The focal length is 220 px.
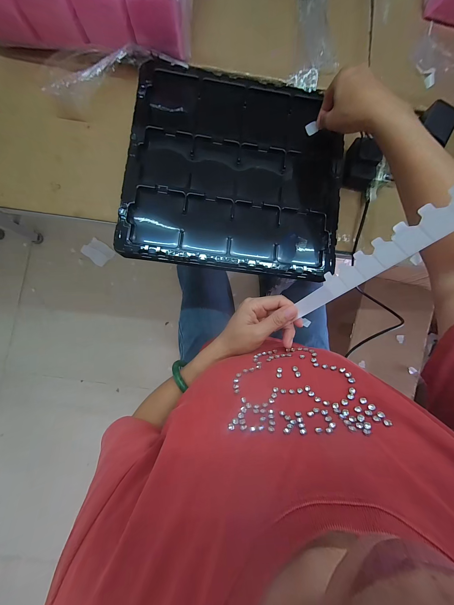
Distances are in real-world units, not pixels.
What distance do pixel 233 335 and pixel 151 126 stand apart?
0.378 meters

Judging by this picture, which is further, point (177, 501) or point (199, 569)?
point (177, 501)

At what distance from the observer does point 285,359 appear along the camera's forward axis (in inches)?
11.88

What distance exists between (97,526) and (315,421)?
20.3 centimetres

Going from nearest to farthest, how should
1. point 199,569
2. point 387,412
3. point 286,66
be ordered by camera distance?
point 199,569 → point 387,412 → point 286,66

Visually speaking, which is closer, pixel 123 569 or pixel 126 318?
pixel 123 569

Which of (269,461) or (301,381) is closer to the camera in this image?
(269,461)

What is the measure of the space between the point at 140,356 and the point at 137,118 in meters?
0.955

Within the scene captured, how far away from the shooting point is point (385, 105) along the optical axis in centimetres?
27.8

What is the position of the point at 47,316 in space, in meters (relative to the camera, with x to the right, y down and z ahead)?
(-0.861, 0.065, 1.073)

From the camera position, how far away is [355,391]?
0.783ft

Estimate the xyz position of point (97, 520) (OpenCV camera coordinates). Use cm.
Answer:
(-10.3, 17.3, 17.8)

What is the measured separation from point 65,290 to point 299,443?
1.244m

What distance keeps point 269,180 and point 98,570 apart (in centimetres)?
49.2

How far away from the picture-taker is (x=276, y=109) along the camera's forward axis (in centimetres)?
40.3

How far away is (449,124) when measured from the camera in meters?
0.415

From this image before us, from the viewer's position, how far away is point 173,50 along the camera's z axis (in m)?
0.390

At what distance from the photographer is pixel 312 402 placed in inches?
9.85

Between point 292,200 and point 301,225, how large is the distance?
0.047 meters

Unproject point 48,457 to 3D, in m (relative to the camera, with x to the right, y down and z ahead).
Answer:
(-0.923, 0.801, 1.159)

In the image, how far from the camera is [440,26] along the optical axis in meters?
0.444

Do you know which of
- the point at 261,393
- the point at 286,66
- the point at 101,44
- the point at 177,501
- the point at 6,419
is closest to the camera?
the point at 177,501

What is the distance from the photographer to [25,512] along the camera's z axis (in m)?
1.084
